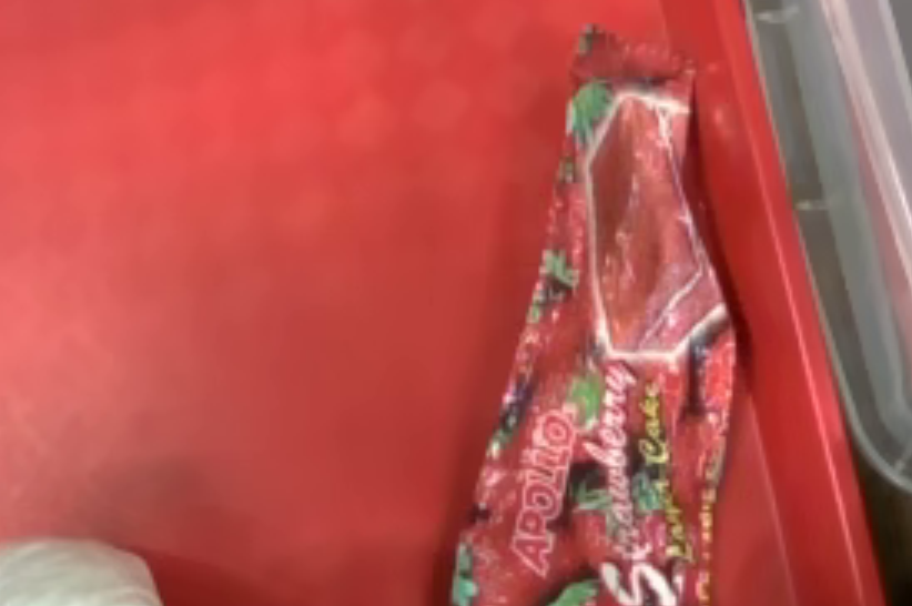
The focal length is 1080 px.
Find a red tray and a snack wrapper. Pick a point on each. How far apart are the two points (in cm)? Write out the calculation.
Red tray: pixel (61, 41), depth ~ 27.3 cm
Snack wrapper: pixel (580, 577), depth ~ 22.3 cm
Offset across the image ~ 18.0 cm
Depth offset = 27.3 - 22.3 = 5.0 cm
Distance = sqrt(offset across the image**2 + depth offset**2) = sqrt(18.0**2 + 5.0**2) = 18.7 cm
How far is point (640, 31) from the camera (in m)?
0.252
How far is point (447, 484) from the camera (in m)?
0.237
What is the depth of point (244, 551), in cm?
24.0
